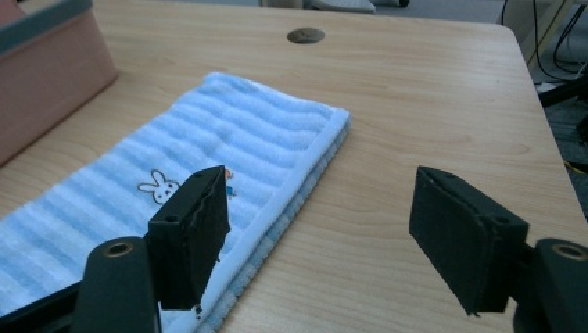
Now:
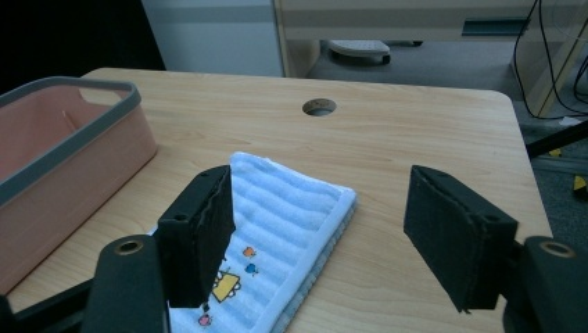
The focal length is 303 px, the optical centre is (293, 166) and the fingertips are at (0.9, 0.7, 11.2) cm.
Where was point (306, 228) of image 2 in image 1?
[292, 149]
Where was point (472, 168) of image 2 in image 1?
[474, 95]
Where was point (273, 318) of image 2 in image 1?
[254, 241]
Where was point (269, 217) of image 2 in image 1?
[249, 138]
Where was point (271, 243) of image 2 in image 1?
[251, 165]
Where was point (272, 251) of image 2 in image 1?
[252, 173]
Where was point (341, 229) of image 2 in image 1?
[333, 151]
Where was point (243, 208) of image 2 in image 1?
[218, 129]
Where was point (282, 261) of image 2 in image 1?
[264, 182]
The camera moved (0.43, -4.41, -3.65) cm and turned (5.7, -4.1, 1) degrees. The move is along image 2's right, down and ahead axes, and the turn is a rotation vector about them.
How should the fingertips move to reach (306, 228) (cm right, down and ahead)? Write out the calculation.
Same point in image 1: (292, 149)
Lens distortion: small
With the camera's turn undone = (292, 149) rotated by (-5.7, 4.1, -1) degrees = (314, 179)
Shift in y = 179 − 228 = -49 px
Pixels from centre = 179 − 166 = 13 px
Depth = (focal length × move down − pixels from centre × move ahead) ÷ shift = (303 × (-4.41) − 13 × (-3.65)) ÷ (-49) = (-1336.23 − (-47.45)) ÷ (-49) = -1288.78 ÷ (-49) = 26.3 cm
Right of the camera = (x − centre x) × depth ÷ focal length = (306 − 293) × 26.3 ÷ 303 = 1.1 cm
Down from the camera = (y − centre y) × depth ÷ focal length = (228 − 166) × 26.3 ÷ 303 = 5.4 cm
From the fingertips = (right, down, depth) − fingertips = (1.1, 5.4, 26.3) − (0.9, 0.7, 11.2) = (0.2, 4.7, 15.1) cm
Is that point where the fingertips would close? no
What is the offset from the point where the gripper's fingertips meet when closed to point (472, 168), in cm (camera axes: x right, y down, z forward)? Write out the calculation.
Same point in image 1: (474, 95)
Lens distortion: small
With the camera's turn undone = (474, 95) rotated by (-5.7, 4.1, -1) degrees = (500, 120)
Shift in y = 120 − 168 = -48 px
Pixels from centre = 120 − 166 = -46 px
Depth = (focal length × move down − pixels from centre × move ahead) ÷ shift = (303 × (-4.41) − (-46) × (-3.65)) ÷ (-48) = (-1336.23 − 167.9) ÷ (-48) = -1504.13 ÷ (-48) = 31.3 cm
Right of the camera ≈ 18.7 cm
Down from the camera ≈ 0.3 cm
From the fingertips = (right, down, depth) − fingertips = (18.7, 0.3, 31.3) − (0.9, 0.7, 11.2) = (17.8, -0.4, 20.1) cm
Is that point where the fingertips would close? no
